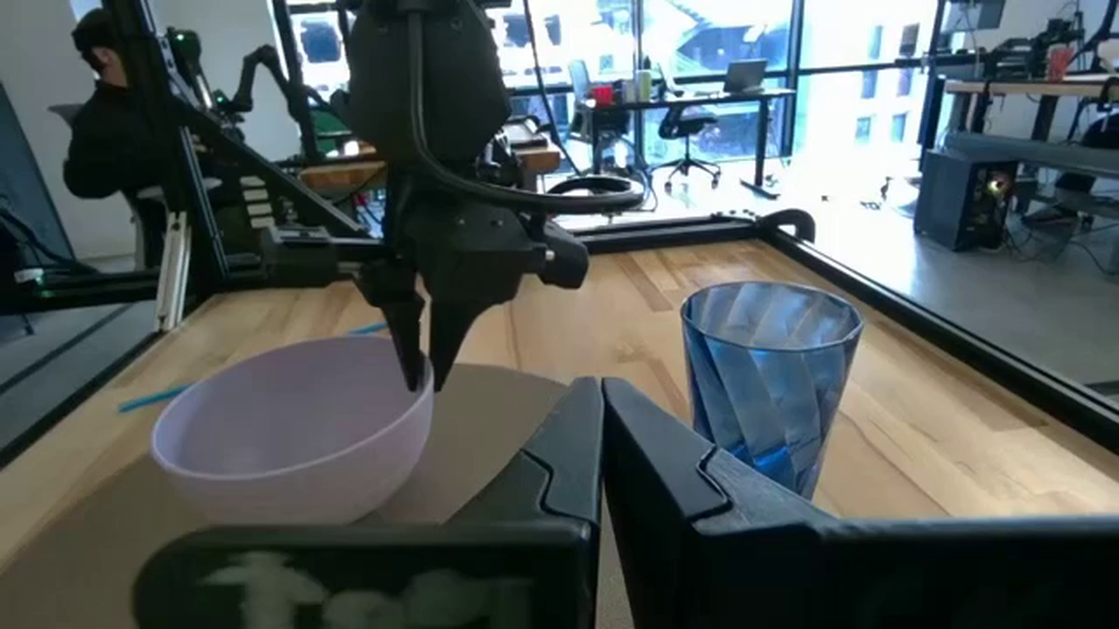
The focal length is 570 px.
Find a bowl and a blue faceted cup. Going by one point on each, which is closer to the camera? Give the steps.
Bowl: pixel (289, 439), depth ≈ 37.1 cm
Blue faceted cup: pixel (771, 332), depth ≈ 31.6 cm
Comparison: 31.6 < 37.1
Answer: blue faceted cup
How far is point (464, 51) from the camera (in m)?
0.236
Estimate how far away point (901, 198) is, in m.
3.774
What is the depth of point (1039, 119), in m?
3.051
